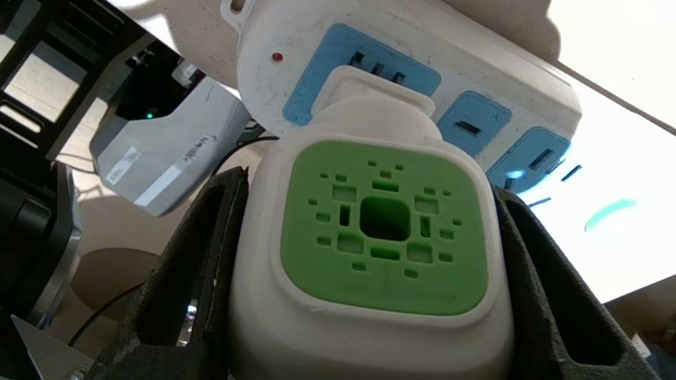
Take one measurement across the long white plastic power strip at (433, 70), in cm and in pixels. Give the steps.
True span ≈ 11.7 cm
Edge pixels: (229, 23), (580, 104)
Span in the image = √((580 - 229)² + (104 - 23)²) = 360 px
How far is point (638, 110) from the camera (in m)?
0.189
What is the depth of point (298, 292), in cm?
8.1
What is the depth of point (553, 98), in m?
0.156
